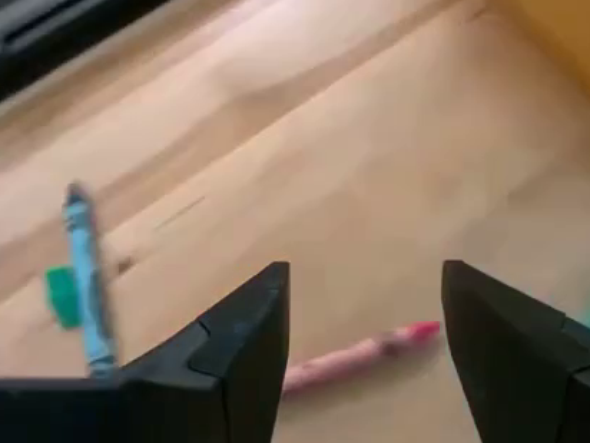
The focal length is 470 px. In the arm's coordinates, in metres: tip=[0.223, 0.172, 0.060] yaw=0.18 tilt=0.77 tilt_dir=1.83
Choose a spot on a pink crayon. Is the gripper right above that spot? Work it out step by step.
Pink crayon: at (361, 351)
Where the gripper would land: (371, 332)
Gap right in the image ≈ -0.003 m
Gap up in the image ≈ -0.008 m
Image right, in the arm's axes = (cos(yaw), sin(yaw)) = (cos(0.18), sin(0.18)) = (0.984, 0.179)
Image up, in the arm's axes = (-sin(yaw), cos(yaw)) = (-0.179, 0.984)
Move = gap right × image right + gap up × image up = -0.003 × (0.984, 0.179) + (-0.008) × (-0.179, 0.984) = (-0.002, -0.008) m
Goal = tip + move = (0.223, 0.172) + (-0.002, -0.008) = (0.221, 0.164) m
Distance to move = √((-0.002)² + (-0.008)²) = 0.008 m
Lined up (within 0.02 m)? 0.008 < 0.02, so yes
